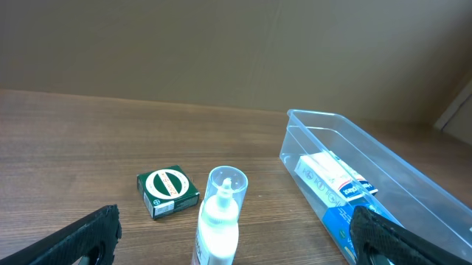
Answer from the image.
> The bottle located at (220, 216) - right of the hand or not?
nope
> Compute the distance along the gripper's forward axis from the finger tips to the green box located at (168, 193).
Around 17 centimeters to go.
> Project the fingertip-to-bottle located at (220, 216) vector onto the approach axis: how long is it?
6 centimeters forward.
